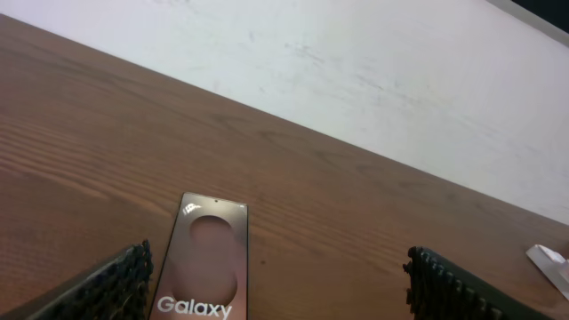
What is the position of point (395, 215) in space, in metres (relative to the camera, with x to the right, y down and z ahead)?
(0.183, 0.093, 0.488)

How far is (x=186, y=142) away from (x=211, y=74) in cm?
19.5

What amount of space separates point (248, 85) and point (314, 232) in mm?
326

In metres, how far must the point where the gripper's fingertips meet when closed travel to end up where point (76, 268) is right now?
0.21

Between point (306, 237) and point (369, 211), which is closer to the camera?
point (306, 237)

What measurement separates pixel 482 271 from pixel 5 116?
0.68 m

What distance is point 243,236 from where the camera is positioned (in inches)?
12.39

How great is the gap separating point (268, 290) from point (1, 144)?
29.9 cm

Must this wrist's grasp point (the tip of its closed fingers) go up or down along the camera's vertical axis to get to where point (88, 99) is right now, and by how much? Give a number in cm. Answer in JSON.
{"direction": "up", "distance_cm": 11.9}

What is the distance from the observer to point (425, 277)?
0.277 ft

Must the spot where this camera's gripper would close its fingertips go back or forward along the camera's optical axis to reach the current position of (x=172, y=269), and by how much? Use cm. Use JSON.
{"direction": "forward", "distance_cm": 15.8}

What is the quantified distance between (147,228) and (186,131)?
0.19 metres

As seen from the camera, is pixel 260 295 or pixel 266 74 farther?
pixel 266 74

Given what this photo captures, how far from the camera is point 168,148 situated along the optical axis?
38.5 cm

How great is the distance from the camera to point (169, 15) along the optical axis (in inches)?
19.38

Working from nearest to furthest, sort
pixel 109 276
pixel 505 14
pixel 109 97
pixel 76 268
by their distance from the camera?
pixel 109 276
pixel 76 268
pixel 109 97
pixel 505 14

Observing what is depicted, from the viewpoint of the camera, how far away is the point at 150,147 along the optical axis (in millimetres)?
372

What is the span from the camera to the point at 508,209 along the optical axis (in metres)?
0.76

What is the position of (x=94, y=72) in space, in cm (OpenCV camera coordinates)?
(-30.9, -14.1, 45.9)

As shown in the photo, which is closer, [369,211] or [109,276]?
[109,276]

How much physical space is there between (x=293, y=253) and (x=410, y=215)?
0.919 feet

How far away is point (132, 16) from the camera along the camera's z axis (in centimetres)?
49.1

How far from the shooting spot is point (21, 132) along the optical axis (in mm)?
305

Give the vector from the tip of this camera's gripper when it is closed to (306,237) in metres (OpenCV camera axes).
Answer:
(0.025, 0.061, 0.261)

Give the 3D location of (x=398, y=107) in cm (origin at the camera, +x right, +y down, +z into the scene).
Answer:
(24.4, -11.6, 62.8)

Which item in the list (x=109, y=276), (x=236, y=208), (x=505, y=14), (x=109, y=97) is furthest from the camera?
(x=505, y=14)

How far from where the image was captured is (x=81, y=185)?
283 mm
